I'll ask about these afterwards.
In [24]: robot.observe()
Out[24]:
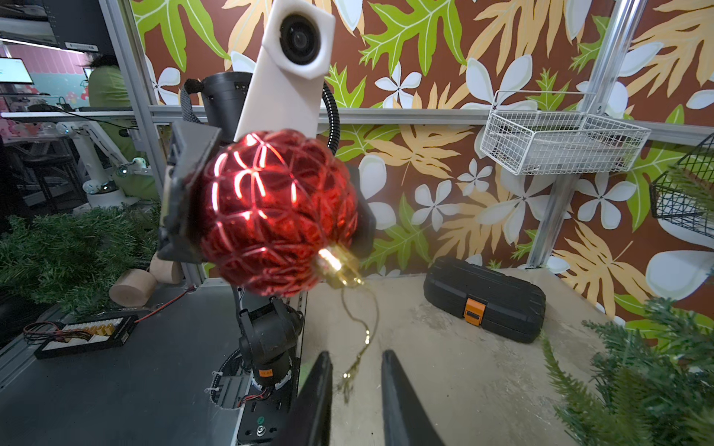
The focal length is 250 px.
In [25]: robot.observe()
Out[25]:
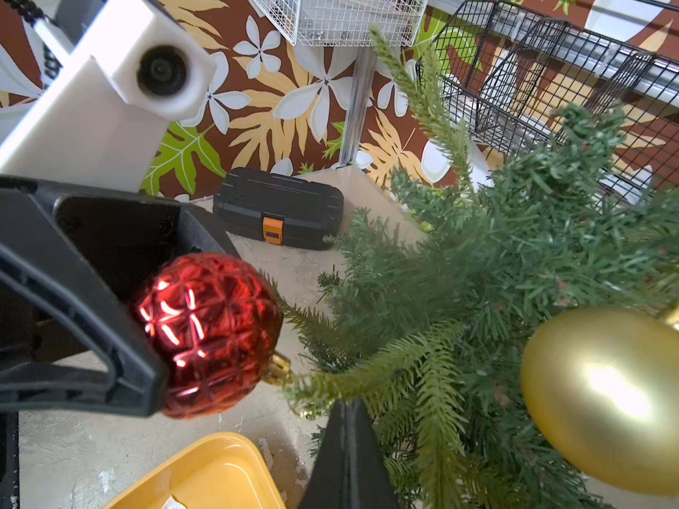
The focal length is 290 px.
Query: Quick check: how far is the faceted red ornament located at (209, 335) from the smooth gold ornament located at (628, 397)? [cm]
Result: 13.1
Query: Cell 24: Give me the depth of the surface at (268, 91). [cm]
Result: 14.8
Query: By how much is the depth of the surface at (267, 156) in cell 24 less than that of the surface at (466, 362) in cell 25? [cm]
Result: 7.9
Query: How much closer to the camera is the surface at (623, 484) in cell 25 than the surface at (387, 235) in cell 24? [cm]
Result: 63.3
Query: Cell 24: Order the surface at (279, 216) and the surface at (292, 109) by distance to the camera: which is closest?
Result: surface at (279, 216)
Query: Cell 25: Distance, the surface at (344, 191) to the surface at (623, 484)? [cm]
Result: 68.9
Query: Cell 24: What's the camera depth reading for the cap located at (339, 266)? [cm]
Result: 7.6
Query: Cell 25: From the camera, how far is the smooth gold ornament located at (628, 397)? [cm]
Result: 8.6
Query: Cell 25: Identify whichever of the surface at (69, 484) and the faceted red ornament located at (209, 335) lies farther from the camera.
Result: surface at (69, 484)
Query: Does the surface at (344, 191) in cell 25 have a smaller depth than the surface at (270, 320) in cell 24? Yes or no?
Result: no
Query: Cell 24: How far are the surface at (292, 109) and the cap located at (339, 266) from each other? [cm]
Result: 11.7
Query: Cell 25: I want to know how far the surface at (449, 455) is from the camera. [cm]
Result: 12.1
